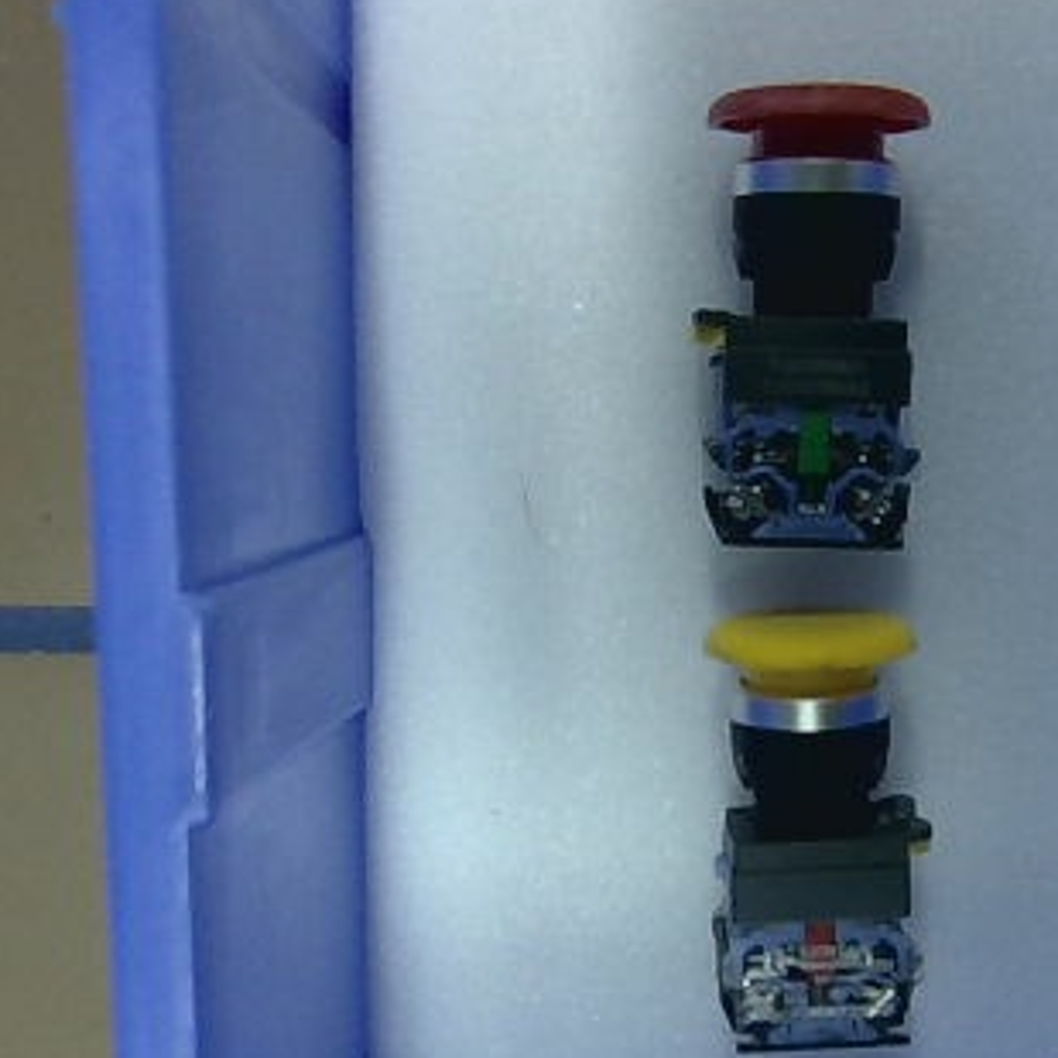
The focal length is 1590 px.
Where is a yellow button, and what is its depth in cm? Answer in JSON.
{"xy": [796, 655], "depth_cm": 28.1}
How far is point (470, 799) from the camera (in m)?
0.318
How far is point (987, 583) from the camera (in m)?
0.312
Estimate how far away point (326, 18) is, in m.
0.276
